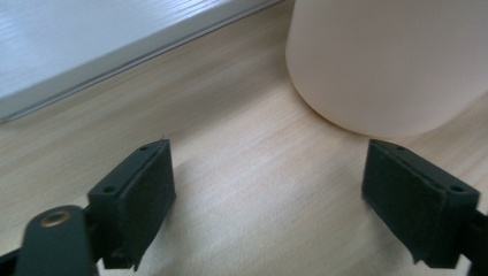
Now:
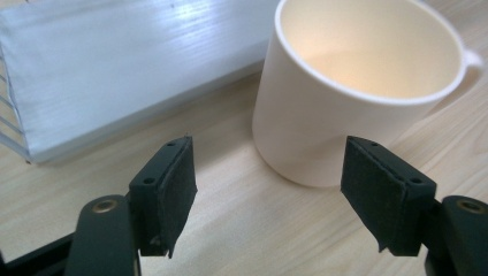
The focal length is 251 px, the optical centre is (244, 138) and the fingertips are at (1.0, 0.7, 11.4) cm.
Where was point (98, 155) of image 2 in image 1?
[75, 112]
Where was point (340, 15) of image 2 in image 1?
out of view
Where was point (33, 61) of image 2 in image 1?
out of view
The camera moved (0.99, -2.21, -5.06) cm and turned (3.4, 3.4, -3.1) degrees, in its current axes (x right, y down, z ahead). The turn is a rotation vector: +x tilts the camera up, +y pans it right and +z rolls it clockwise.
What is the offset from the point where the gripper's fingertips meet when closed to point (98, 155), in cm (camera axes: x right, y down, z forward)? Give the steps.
In image 1: (75, 112)
Lens distortion: small
With the camera's turn undone = (75, 112) rotated by (-3.4, -3.4, 3.1) degrees = (55, 116)
Disparity in x = 55 - 98 = -43 px
Pixels from centre = 55 - 244 = -189 px
Depth = (focal length · move right - pixels from centre · move ahead) / disparity = (251 · 0.99 - (-189) · (-5.06)) / (-43) = (248.49 - 956.34) / (-43) = -707.85 / (-43) = 16.5 cm
Right of the camera = (x - centre x) · depth / focal length = (98 - 244) · 16.5 / 251 = -9.6 cm
Down from the camera = (y - centre y) · depth / focal length = (155 - 138) · 16.5 / 251 = 1.1 cm
Offset = (right, down, depth) - fingertips = (-9.6, 1.1, 16.5) - (1.0, 0.7, 11.4) = (-10.6, 0.4, 5.1) cm
Between the fingers? no
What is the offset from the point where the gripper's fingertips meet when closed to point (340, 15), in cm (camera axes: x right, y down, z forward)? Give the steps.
In image 1: out of view, so can't triangulate
Estimated depth ≈ 14.3 cm
Right of the camera = (x - centre x) · depth / focal length = (340 - 244) · 14.3 / 251 = 5.5 cm
Down from the camera = (y - centre y) · depth / focal length = (15 - 138) · 14.3 / 251 = -7.0 cm
Offset = (right, down, depth) - fingertips = (5.5, -7.0, 14.3) - (1.0, 0.7, 11.4) = (4.5, -7.7, 2.9) cm
Between the fingers? no
